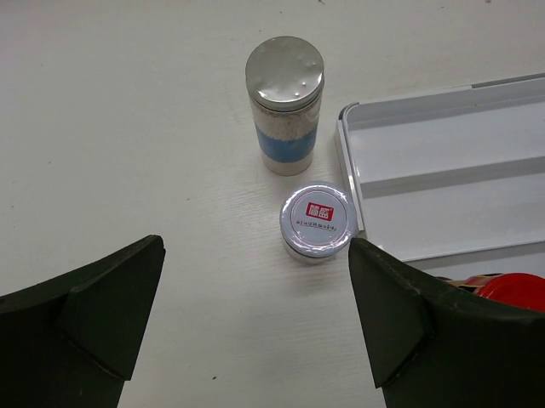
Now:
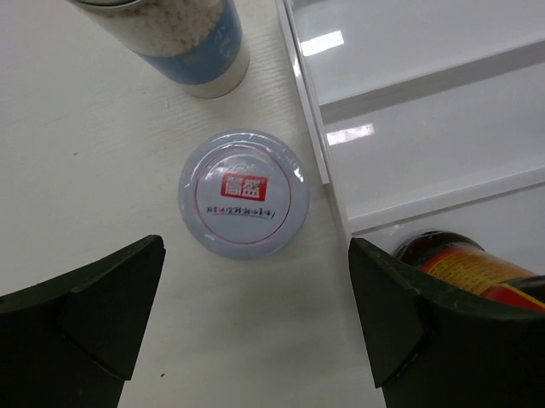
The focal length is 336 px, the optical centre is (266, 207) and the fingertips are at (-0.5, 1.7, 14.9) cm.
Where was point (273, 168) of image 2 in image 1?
[337, 203]
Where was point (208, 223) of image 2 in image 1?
[296, 229]
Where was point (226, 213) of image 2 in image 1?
[307, 225]
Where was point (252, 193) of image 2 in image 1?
[324, 215]
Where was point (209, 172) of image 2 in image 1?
[300, 201]
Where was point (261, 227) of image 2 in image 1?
[326, 236]
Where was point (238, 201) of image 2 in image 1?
[315, 219]
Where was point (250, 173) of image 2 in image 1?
[324, 204]
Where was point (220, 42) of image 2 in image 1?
[307, 141]
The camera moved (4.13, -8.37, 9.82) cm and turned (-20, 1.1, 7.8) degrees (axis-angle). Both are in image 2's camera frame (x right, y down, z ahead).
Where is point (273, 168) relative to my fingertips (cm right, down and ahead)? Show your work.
In image 1: (337, 203)
Lens distortion: small
Without the rotation = (337, 203) rotated by (20, -1.1, -7.8) degrees = (326, 71)
Disparity in y = 71 - 168 = -97 px
Pixels from centre = 71 - 207 = -136 px
Depth = (focal length * move down - pixels from centre * move ahead) / disparity = (336 * (-8.37) - (-136) * 9.82) / (-97) = (-2812.32 - (-1335.52)) / (-97) = -1476.8 / (-97) = 15.2 cm
Right of the camera = (x - centre x) * depth / focal length = (273 - 266) * 15.2 / 336 = 0.3 cm
Down from the camera = (y - centre y) * depth / focal length = (168 - 207) * 15.2 / 336 = -1.8 cm
From the fingertips = (right, down, depth) - fingertips = (0.3, -1.8, 15.2) - (-0.5, 1.7, 14.9) = (0.8, -3.5, 0.3) cm
Between the fingers? no
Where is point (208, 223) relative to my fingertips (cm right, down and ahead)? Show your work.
In image 1: (296, 229)
Lens distortion: small
Without the rotation = (296, 229) rotated by (20, -1.1, -7.8) degrees = (285, 105)
Disparity in y = 105 - 223 = -118 px
Pixels from centre = 105 - 207 = -102 px
Depth = (focal length * move down - pixels from centre * move ahead) / disparity = (336 * (-8.37) - (-102) * 9.82) / (-118) = (-2812.32 - (-1001.64)) / (-118) = -1810.68 / (-118) = 15.3 cm
Right of the camera = (x - centre x) * depth / focal length = (208 - 266) * 15.3 / 336 = -2.6 cm
Down from the camera = (y - centre y) * depth / focal length = (223 - 207) * 15.3 / 336 = 0.7 cm
From the fingertips = (right, down, depth) - fingertips = (-2.6, 0.7, 15.3) - (-0.5, 1.7, 14.9) = (-2.1, -1.0, 0.4) cm
Between the fingers? maybe
